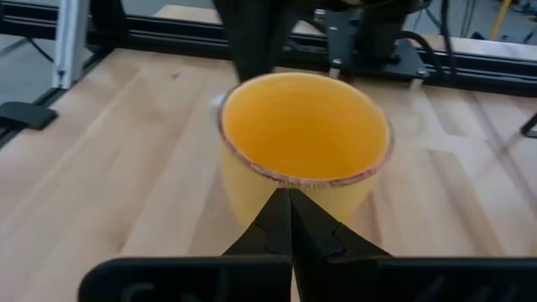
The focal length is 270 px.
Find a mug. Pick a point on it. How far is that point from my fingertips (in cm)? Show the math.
Where the fingertips would meet: pixel (292, 199), depth ≈ 10.9 cm
Mug: pixel (304, 129), depth ≈ 18.5 cm
Forward = object depth − fingertip depth = 18.5 − 10.9 = 7.6 cm
Right of the fingertips ≈ 1.6 cm
Down from the fingertips ≈ -3.5 cm
Distance = √(forward² + right² + down²) = √(7.6² + 1.6² + (-3.5)²) = 8.5 cm
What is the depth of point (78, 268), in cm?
17.6
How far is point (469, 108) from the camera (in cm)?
33.2
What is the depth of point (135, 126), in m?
0.27
